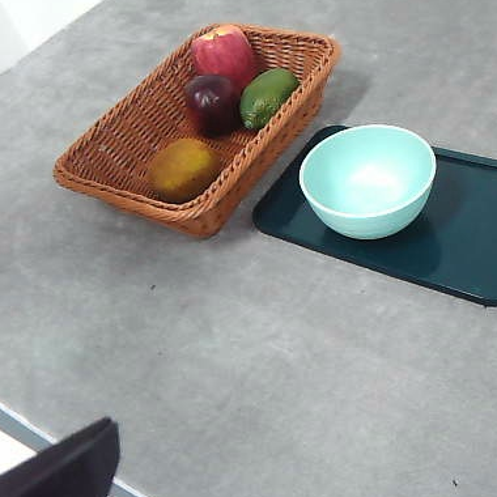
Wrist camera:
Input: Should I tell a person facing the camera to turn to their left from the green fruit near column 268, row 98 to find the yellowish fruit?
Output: no
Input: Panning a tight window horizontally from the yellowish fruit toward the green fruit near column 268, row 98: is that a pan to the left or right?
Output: right
